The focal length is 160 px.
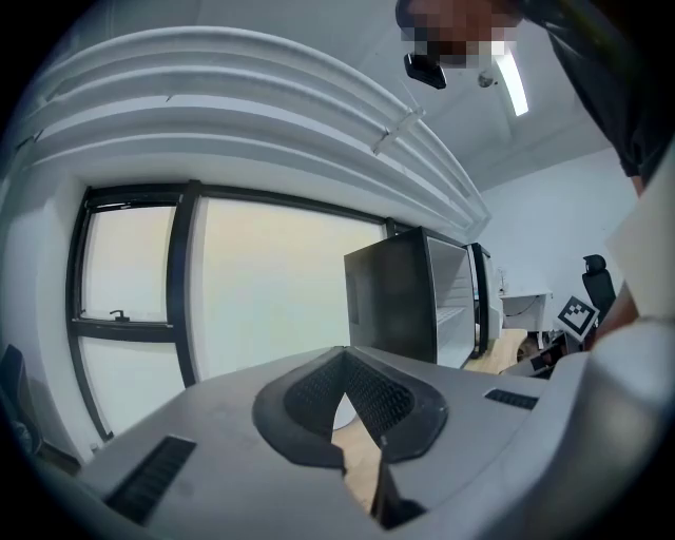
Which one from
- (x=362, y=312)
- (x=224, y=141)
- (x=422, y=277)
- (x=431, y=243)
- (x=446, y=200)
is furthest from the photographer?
(x=446, y=200)

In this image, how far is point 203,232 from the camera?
0.782 metres

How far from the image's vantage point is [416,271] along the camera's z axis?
0.366 metres

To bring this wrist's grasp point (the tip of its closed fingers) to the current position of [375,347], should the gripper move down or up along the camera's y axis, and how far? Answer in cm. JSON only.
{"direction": "down", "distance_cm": 19.4}

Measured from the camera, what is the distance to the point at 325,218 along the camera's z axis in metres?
1.249

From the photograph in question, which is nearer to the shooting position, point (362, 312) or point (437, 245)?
point (437, 245)

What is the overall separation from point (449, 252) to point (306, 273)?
0.858 metres

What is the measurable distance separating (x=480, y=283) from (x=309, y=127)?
1183 mm

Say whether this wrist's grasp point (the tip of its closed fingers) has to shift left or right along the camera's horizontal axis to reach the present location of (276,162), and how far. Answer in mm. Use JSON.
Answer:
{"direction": "left", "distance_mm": 364}

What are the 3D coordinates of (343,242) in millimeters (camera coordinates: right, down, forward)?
(23, -230, 1300)

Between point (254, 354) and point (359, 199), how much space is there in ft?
4.374

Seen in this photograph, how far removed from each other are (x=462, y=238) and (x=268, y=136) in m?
3.084

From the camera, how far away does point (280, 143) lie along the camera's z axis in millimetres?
786

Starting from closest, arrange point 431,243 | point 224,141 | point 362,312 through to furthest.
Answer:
1. point 431,243
2. point 362,312
3. point 224,141

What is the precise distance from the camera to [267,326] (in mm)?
900

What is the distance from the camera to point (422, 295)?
0.350 metres

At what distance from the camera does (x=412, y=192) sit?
145.5cm

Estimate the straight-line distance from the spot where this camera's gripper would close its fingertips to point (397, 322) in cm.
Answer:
34.4

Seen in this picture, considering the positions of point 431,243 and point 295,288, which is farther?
point 295,288

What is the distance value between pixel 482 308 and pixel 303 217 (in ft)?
3.921

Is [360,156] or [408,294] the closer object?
[408,294]

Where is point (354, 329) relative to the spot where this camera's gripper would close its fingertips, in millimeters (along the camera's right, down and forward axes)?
(45, 168, 459)

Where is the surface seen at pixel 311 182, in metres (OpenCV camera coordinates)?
(-0.189, -0.571, 0.962)

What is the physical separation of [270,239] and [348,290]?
2.255 feet

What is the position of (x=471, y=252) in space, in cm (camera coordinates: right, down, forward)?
(55.2, -7.3, 55.9)

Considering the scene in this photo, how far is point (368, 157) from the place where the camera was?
103.1 centimetres

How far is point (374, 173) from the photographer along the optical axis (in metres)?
1.176
